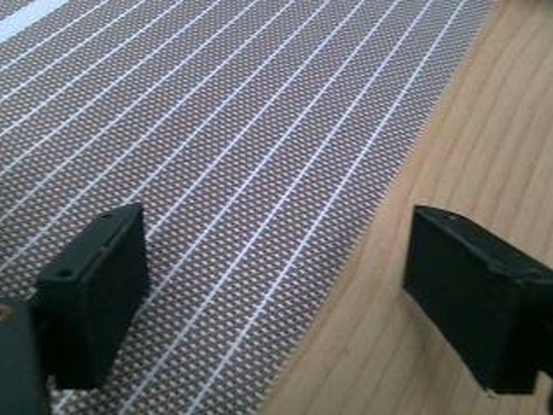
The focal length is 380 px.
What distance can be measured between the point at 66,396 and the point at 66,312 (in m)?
0.030

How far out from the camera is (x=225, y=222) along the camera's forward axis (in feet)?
0.369

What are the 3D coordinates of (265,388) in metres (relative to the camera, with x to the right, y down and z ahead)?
(-0.003, 0.044, 0.092)

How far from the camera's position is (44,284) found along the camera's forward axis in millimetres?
58

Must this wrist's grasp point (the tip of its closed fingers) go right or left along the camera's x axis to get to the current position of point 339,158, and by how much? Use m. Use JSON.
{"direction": "right", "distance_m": 0.022}

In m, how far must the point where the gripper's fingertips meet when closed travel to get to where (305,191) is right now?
0.018

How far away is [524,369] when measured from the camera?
69 millimetres

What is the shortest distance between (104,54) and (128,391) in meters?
0.121

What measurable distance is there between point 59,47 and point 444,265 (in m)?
0.153

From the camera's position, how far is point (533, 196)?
0.133 m

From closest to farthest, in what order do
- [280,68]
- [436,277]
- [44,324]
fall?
[44,324] < [436,277] < [280,68]

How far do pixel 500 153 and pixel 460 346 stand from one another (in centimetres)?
8.9

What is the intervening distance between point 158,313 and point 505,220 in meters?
0.111

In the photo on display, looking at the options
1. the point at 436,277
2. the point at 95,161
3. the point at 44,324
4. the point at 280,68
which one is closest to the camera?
the point at 44,324

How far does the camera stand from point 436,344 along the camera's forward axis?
103 mm

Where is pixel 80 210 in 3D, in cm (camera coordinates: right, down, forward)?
(-5.9, 0.1, 10.7)

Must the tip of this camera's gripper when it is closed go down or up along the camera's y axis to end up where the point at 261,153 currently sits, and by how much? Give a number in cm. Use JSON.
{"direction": "up", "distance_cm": 2.6}

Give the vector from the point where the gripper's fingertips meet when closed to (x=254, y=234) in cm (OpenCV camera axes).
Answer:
(-0.6, 0.0, -0.2)

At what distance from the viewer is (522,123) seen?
0.490 feet

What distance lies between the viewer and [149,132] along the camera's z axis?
12.5 centimetres

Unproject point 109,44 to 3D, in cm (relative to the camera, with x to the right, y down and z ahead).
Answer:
(-6.7, -6.5, 14.4)

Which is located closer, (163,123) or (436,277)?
(436,277)

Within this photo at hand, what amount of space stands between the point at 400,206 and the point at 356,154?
2.3 centimetres

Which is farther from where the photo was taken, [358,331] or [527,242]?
[527,242]

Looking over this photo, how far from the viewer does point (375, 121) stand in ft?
0.461

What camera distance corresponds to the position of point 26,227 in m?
0.103
